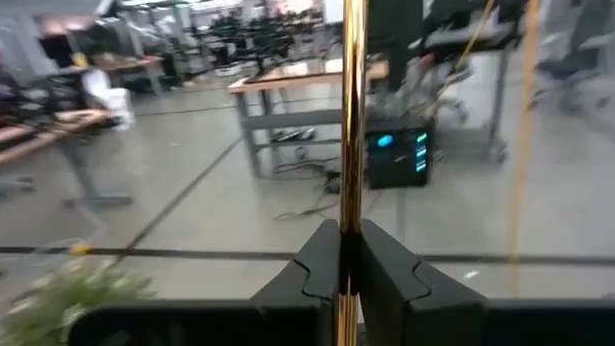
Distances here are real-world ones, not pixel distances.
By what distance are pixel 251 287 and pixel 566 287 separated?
1.693 m

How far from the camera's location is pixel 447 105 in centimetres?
337.9

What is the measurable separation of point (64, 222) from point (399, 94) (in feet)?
10.316

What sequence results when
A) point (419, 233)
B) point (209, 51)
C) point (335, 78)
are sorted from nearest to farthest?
point (419, 233), point (335, 78), point (209, 51)

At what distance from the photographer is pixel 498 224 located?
2.100 metres

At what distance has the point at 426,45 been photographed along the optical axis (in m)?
2.710

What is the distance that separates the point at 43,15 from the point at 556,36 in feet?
20.621

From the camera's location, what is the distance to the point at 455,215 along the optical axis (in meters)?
2.241

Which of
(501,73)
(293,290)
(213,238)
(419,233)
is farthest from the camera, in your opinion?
(501,73)

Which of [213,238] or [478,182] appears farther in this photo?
[478,182]

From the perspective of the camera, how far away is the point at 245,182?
307.1cm

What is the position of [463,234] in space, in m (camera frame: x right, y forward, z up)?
(1.004, 2.054, -0.398)

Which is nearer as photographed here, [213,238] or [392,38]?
[213,238]

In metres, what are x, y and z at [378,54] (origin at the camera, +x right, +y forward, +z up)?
(0.618, 2.793, 1.020)

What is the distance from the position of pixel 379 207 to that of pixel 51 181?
142.82 inches

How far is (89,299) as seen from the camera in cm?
37.6

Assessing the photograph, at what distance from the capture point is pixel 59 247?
8.082 ft

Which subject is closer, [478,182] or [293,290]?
[293,290]

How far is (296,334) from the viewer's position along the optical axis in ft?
0.113

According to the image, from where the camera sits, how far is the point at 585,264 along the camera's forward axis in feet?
5.736

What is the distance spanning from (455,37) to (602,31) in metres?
2.134

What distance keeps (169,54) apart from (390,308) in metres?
6.101

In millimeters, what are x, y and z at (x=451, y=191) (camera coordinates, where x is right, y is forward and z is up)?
(1129, 2513, -146)
